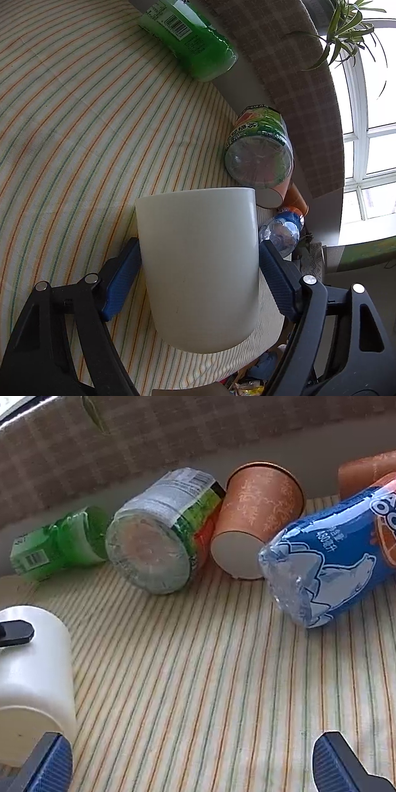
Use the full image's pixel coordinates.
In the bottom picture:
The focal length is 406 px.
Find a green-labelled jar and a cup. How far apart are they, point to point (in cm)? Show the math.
Green-labelled jar: pixel (161, 542), depth ≈ 30.7 cm
Cup: pixel (22, 681), depth ≈ 21.6 cm
Difference across the image ≈ 12.1 cm
Depth difference = 30.7 − 21.6 = 9.1 cm
Straight-line distance = √(difference across the image² + depth difference²) = √(12.1² + 9.1²) = 15.1 cm
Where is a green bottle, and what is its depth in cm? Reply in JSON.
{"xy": [56, 549], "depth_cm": 42.5}
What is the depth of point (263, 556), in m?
0.249
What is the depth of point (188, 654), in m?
0.281
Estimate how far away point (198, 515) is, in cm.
31.7
